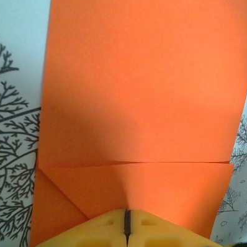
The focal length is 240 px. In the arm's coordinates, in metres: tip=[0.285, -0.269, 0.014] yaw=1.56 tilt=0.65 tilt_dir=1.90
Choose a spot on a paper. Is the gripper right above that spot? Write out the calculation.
Paper: pixel (151, 83)
Spot straight below the gripper: (123, 219)
Gap right in the image ≈ 0.012 m
Gap up in the image ≈ 0.052 m
Image right, in the arm's axes = (cos(yaw), sin(yaw)) = (cos(1.56), sin(1.56)) = (0.011, 1.000)
Image up, in the arm's axes = (-sin(yaw), cos(yaw)) = (-1.000, 0.011)
Move = gap right × image right + gap up × image up = 0.012 × (0.011, 1.000) + 0.052 × (-1.000, 0.011) = (-0.052, 0.013) m
New position = tip + move = (0.285, -0.269) + (-0.052, 0.013) = (0.233, -0.256) m
Length of the move = √((-0.052)² + 0.013²) = 0.054 m
Lined up (within 0.02 m)? 0.054 ≥ 0.02, so no
